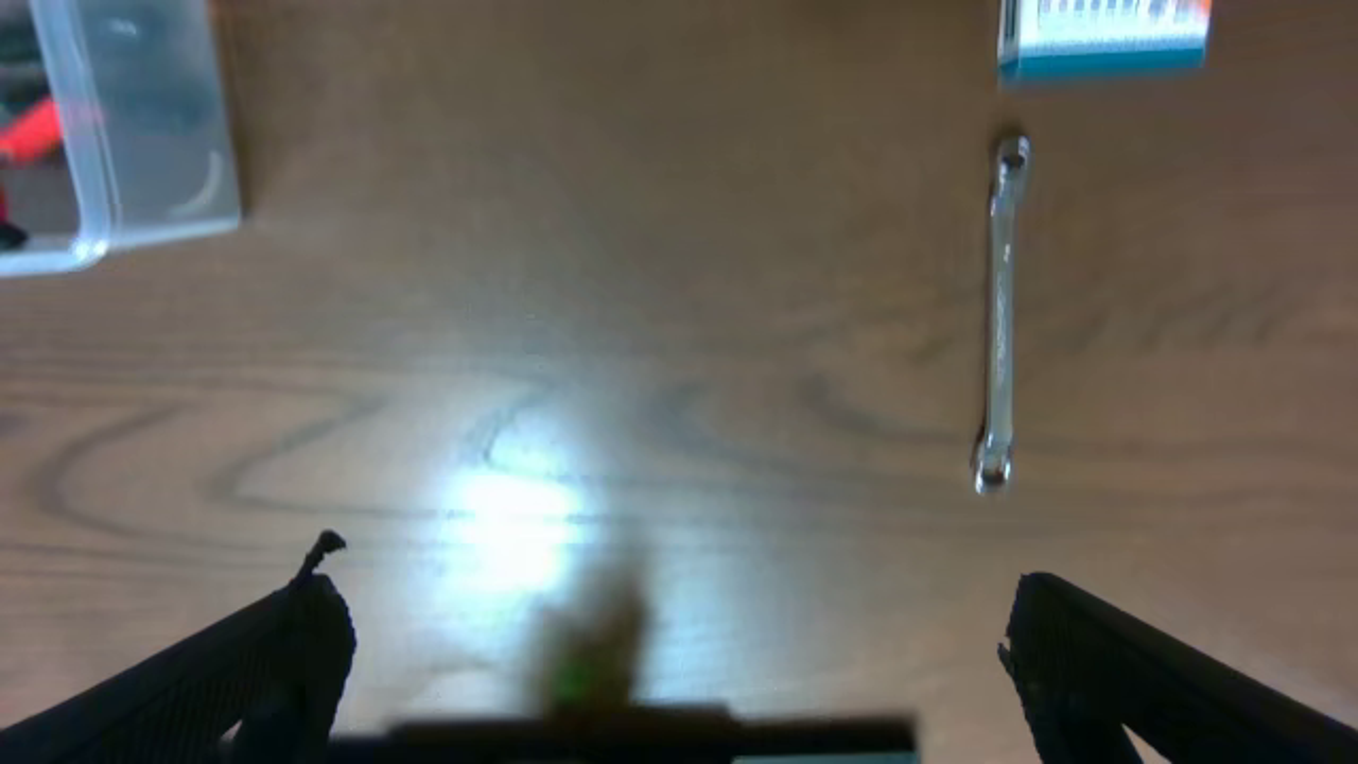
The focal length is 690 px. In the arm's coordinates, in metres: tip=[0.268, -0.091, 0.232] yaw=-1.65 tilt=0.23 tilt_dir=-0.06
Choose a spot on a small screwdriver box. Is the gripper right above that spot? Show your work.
Small screwdriver box: pixel (1068, 39)
Going straight down, the gripper lands at: (678, 350)
Offset right in the image ≈ 0.158 m
Offset up in the image ≈ 0.133 m
Image right, in the arm's axes = (cos(yaw), sin(yaw)) = (cos(-1.65), sin(-1.65)) = (-0.079, -0.997)
Image up, in the arm's axes = (-sin(yaw), cos(yaw)) = (0.997, -0.079)
Move = offset right × image right + offset up × image up = 0.158 × (-0.079, -0.997) + 0.133 × (0.997, -0.079) = (0.120, -0.168) m
Goal = tip + move = (0.268, -0.091) + (0.120, -0.168) = (0.388, -0.259) m
Length of the move = √(0.120² + (-0.168)²) = 0.206 m
Lined up (within 0.02 m)? 0.206 ≥ 0.02, so no
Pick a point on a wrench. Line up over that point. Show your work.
Wrench: pixel (991, 459)
Going straight down, the gripper lands at: (678, 350)
Offset right in the image ≈ 0.155 m
Offset up in the image ≈ -0.053 m
Image right, in the arm's axes = (cos(yaw), sin(yaw)) = (cos(-1.65), sin(-1.65)) = (-0.079, -0.997)
Image up, in the arm's axes = (-sin(yaw), cos(yaw)) = (0.997, -0.079)
Move = offset right × image right + offset up × image up = 0.155 × (-0.079, -0.997) + (-0.053) × (0.997, -0.079) = (-0.065, -0.150) m
Goal = tip + move = (0.268, -0.091) + (-0.065, -0.150) = (0.203, -0.241) m
Length of the move = √((-0.065)² + (-0.150)²) = 0.163 m
Lined up already (within 0.02 m)? 0.163 ≥ 0.02, so no
